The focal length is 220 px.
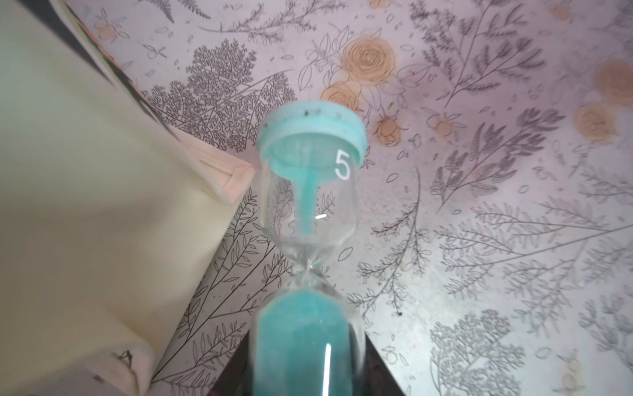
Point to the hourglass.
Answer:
(310, 260)

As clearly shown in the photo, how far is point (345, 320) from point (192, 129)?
14.0 centimetres

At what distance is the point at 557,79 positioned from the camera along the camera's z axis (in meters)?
0.152

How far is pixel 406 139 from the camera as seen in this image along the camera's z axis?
0.144 meters

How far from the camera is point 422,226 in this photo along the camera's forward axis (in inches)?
5.23

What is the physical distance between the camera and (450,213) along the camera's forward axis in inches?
5.29

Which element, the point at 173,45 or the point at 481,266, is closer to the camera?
the point at 481,266

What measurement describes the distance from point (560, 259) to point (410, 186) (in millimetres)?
93

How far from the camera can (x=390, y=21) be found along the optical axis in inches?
6.36

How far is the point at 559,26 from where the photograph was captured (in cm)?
16.0

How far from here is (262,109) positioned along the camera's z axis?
5.82 inches

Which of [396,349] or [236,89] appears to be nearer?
[396,349]

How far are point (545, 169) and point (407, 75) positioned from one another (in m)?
0.103

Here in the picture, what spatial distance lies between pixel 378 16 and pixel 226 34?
4.36 inches

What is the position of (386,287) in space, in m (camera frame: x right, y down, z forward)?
(0.044, 0.044, 0.126)

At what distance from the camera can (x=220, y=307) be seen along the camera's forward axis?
123 millimetres

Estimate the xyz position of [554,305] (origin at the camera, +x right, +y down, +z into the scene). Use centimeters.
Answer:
(13.8, 5.2, 12.4)
